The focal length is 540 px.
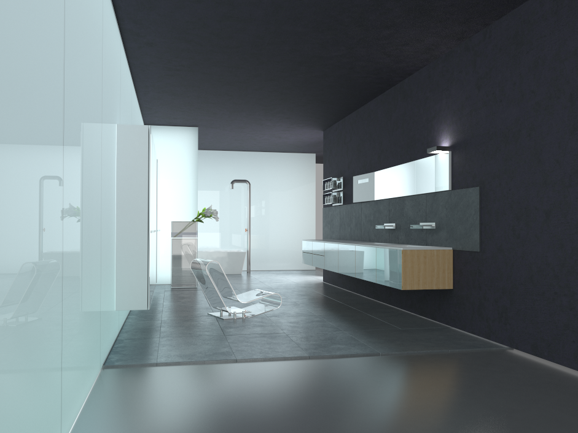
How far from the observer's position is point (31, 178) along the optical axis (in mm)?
2544

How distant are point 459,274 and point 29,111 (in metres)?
5.97

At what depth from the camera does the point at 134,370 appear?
516cm

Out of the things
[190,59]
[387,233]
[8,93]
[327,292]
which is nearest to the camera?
[8,93]

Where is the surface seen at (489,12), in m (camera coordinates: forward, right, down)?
(6.21, 2.26, -2.31)

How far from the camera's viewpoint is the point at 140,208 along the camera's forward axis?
6.48 metres

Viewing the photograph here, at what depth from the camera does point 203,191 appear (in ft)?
55.3

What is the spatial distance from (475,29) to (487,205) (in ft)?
7.13

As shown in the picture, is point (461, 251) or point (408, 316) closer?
point (461, 251)

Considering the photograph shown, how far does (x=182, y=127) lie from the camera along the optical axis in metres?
13.0

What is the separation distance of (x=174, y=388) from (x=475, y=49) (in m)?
5.37

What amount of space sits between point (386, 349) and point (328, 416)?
222 centimetres

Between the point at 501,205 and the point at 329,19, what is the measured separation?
2.95m

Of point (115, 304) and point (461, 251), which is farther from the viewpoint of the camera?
point (461, 251)

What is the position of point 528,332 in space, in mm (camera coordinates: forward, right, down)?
(5824, 2549, 1239)

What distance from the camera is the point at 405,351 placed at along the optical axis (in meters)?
5.95

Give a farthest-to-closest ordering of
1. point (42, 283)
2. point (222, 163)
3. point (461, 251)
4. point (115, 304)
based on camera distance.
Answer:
point (222, 163) > point (461, 251) > point (115, 304) > point (42, 283)

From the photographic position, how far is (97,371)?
4.88 m

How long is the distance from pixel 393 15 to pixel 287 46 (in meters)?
1.62

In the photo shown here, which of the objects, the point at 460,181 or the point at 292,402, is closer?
the point at 292,402

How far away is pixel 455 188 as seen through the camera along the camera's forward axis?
734cm

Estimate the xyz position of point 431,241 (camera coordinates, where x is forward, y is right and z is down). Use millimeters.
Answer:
(7953, 2073, 363)

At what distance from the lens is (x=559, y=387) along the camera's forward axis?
466cm
